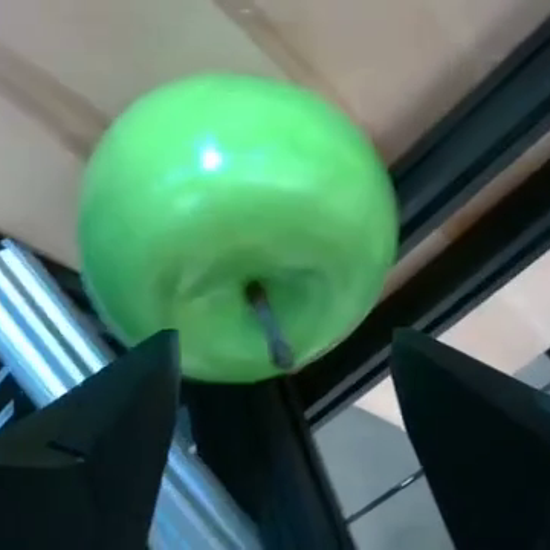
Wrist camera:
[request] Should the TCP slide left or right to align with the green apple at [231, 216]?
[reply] left
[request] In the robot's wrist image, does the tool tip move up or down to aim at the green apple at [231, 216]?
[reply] up
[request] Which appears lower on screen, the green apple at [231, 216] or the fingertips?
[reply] the fingertips
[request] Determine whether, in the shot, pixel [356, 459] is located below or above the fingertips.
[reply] below
